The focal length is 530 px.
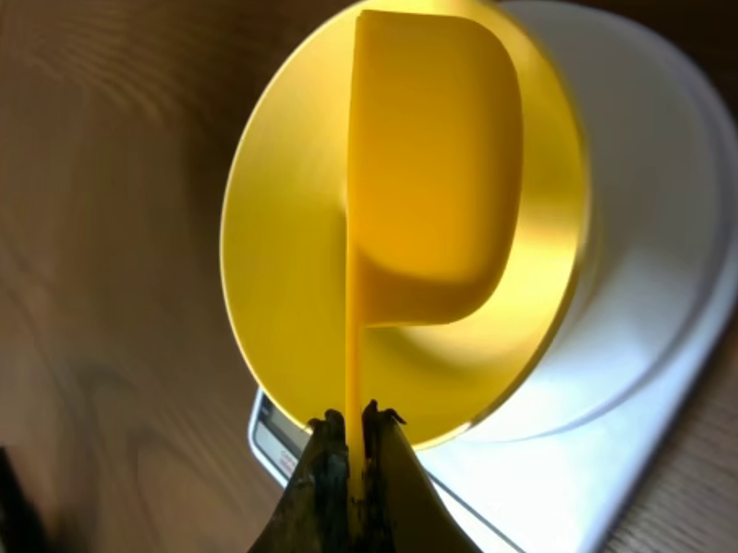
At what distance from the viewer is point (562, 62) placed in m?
0.152

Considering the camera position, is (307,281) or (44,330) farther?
(44,330)

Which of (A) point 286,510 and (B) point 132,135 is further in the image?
(B) point 132,135

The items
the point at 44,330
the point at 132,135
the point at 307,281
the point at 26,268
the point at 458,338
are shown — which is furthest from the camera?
the point at 26,268

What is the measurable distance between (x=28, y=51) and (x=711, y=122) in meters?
0.688

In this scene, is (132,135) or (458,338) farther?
(132,135)

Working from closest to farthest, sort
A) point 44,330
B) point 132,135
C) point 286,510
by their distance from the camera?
point 286,510 < point 132,135 < point 44,330

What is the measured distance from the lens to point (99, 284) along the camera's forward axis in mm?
416

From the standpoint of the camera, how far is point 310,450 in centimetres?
8.4

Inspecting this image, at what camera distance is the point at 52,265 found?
48.2cm

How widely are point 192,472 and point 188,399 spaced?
0.144 ft

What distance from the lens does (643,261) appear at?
137mm

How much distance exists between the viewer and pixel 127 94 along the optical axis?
1.344 feet

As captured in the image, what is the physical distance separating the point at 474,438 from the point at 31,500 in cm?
48.6

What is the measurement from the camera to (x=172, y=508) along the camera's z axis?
1.074 ft

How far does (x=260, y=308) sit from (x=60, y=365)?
376mm

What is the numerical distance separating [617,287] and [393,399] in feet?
0.220

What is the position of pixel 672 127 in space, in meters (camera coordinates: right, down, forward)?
(0.076, -0.038, 0.136)

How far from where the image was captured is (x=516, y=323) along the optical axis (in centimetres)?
14.7

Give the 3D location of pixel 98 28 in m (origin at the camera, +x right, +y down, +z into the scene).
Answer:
(-0.245, -0.224, 0.457)

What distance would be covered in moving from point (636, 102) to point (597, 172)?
0.065ft

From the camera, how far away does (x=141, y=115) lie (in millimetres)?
391

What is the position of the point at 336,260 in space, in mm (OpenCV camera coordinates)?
(-12, -6, 189)
